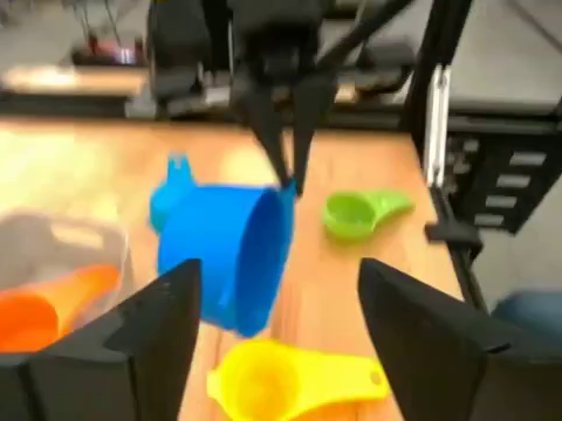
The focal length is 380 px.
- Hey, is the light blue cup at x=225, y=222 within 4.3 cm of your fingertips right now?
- no
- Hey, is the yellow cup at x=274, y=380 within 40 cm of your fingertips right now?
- yes
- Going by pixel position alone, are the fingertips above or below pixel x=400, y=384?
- above
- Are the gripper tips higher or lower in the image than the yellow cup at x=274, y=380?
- higher
